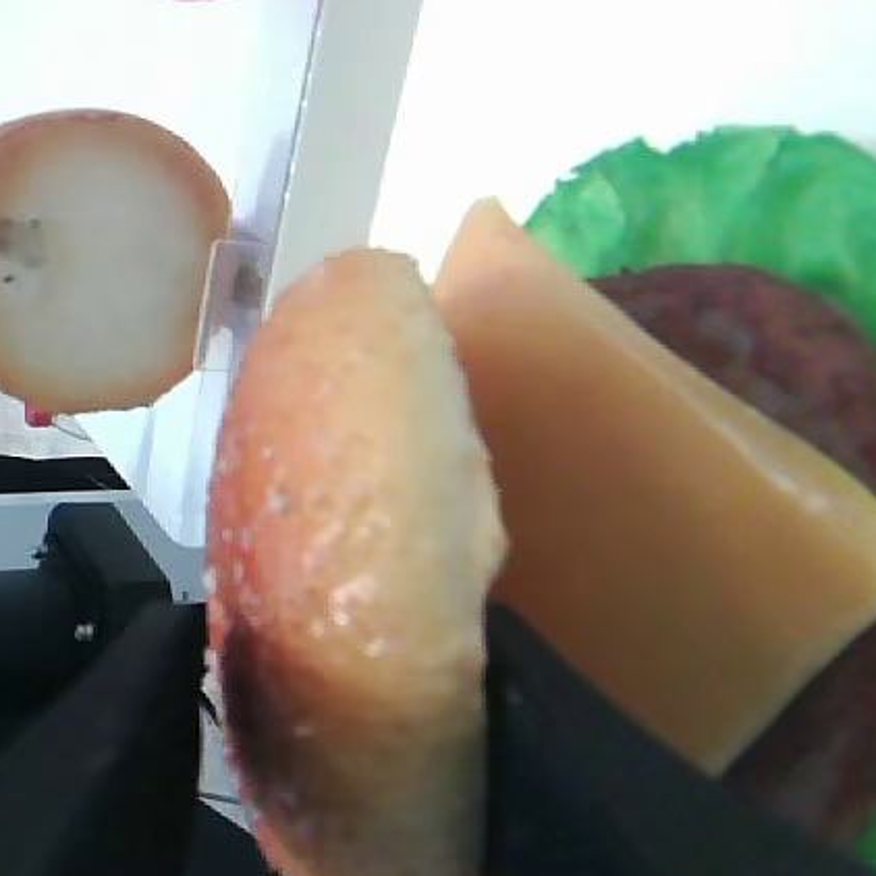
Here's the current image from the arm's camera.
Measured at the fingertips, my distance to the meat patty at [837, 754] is 0.064 metres.
